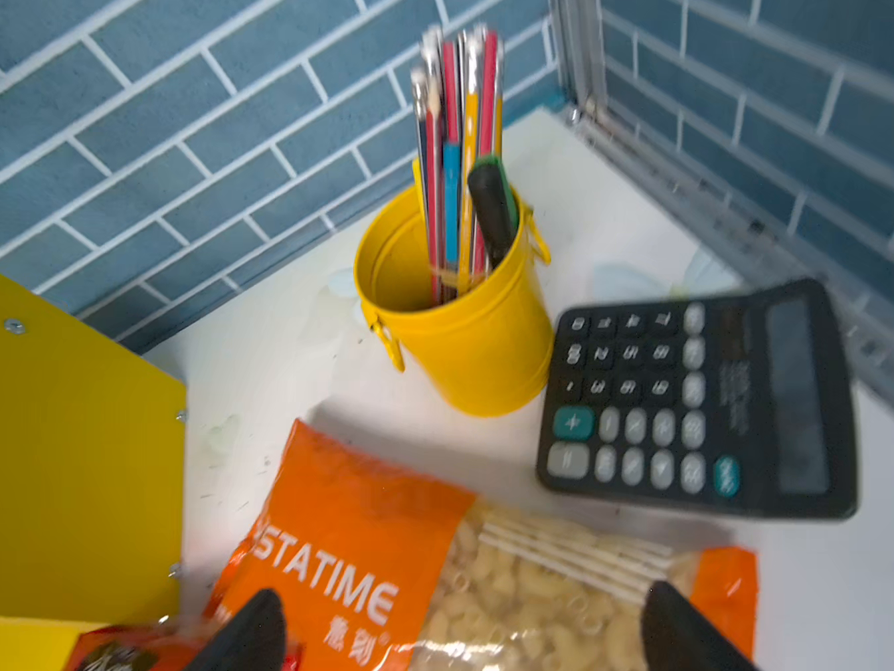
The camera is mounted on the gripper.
7cm forward along the gripper axis — would that still leave it short of the calculator at [698, 403]?
yes

lateral delta fingertips to the calculator at [698, 403]
Report lengths in centimeters. Positive means right.
+13.2

